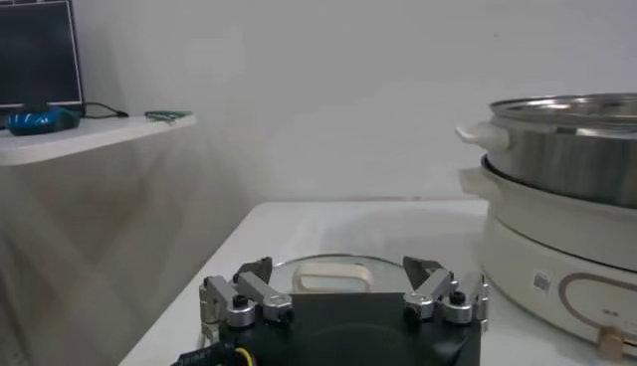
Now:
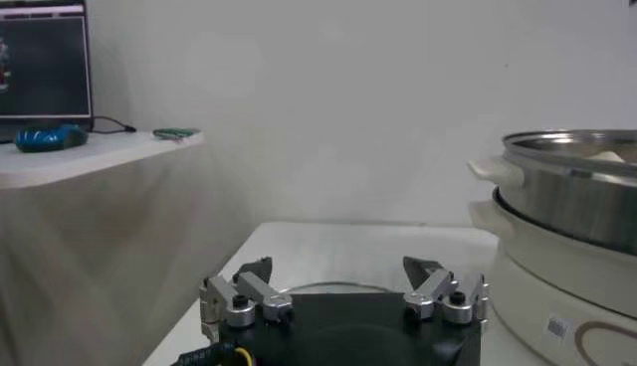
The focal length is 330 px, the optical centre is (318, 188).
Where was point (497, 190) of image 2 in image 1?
[485, 156]
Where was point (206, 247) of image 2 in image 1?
[204, 230]
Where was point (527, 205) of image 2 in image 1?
[513, 166]
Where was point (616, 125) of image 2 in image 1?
[605, 92]
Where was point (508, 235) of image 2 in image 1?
[496, 197]
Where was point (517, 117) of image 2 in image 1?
[507, 88]
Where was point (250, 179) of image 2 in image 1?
[244, 161]
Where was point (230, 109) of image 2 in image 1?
[221, 91]
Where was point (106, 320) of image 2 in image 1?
[110, 307]
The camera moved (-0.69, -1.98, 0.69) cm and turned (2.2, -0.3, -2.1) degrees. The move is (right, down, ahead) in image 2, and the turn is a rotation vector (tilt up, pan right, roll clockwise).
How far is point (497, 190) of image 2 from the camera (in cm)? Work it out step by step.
In image 1: (485, 156)
Lens distortion: small
With the camera's turn undone = (485, 156) rotated by (-2.2, 0.3, 2.1) degrees = (488, 175)
Parallax in y = 175 − 190 = -15 px
Pixels from centre = 175 − 188 = -13 px
Depth = (focal length × move down − pixels from centre × move ahead) / parallax = (330 × (-1.98) − (-13) × 0.69) / (-15) = (-653.4 − (-8.97)) / (-15) = -644.43 / (-15) = 43.0 cm
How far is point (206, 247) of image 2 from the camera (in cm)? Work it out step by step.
In image 1: (204, 230)
Lens distortion: small
With the camera's turn undone = (204, 230) rotated by (-2.2, 0.3, 2.1) degrees = (204, 239)
Parallax in y = 239 − 247 = -8 px, too small to triangulate
Depth ≈ 81.8 cm
